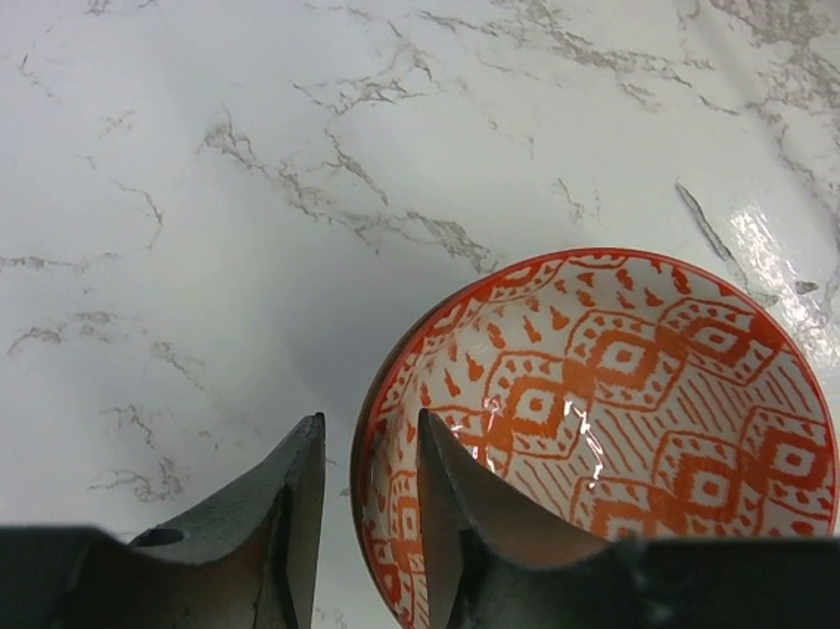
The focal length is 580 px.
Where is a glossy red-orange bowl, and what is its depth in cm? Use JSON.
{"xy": [625, 386], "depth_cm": 15.5}
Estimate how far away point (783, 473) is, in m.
0.142
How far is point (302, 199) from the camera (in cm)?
22.3
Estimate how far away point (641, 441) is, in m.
0.156
